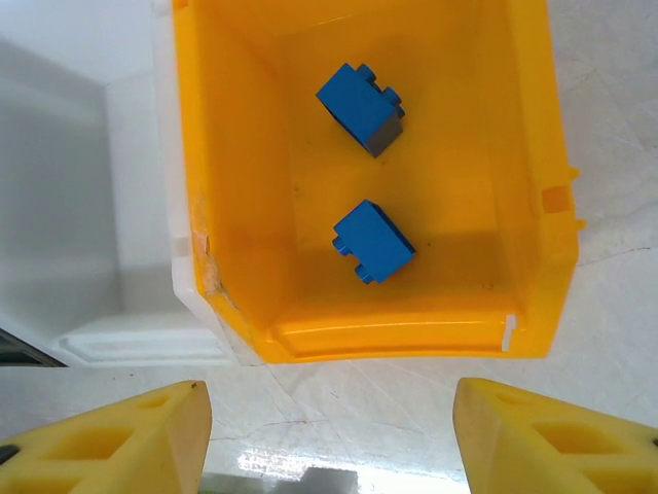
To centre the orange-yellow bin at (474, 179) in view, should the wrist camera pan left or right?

Right

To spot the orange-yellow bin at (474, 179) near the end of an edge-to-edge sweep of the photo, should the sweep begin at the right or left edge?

Left

